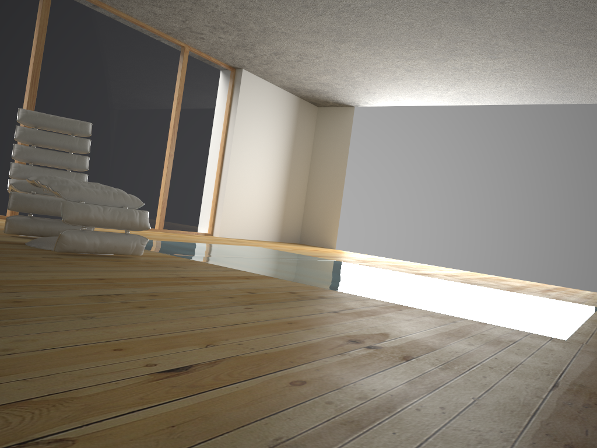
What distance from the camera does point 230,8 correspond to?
17.5 ft

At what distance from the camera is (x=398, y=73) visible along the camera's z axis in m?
6.70

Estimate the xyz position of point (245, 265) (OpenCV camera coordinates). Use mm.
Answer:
(-384, 412, 3761)

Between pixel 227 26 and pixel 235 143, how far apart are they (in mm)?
1971

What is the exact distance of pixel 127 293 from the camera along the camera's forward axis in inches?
77.6

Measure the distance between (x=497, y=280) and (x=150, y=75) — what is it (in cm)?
486

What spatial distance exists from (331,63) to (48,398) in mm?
6227

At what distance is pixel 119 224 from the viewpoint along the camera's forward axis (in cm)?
309

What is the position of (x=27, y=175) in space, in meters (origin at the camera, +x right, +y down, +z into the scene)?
(-2.11, -0.25, 4.02)

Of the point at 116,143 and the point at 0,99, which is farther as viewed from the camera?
the point at 116,143

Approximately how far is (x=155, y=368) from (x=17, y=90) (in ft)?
15.8

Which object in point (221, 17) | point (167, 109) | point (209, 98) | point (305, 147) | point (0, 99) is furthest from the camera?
point (305, 147)

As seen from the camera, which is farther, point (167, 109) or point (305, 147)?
point (305, 147)

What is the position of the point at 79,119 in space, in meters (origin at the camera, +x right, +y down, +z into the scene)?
(-2.37, -0.96, 5.58)

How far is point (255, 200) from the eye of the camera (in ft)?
26.2

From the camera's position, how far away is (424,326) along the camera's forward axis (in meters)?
2.15

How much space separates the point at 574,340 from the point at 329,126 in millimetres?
7029

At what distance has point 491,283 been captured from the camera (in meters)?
5.57

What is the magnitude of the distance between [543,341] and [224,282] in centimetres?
152

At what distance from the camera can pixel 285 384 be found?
1.14m

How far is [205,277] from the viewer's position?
2.77 m

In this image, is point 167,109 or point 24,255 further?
point 167,109

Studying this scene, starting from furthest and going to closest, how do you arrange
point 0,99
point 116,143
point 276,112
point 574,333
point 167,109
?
point 276,112 > point 167,109 > point 116,143 > point 0,99 > point 574,333
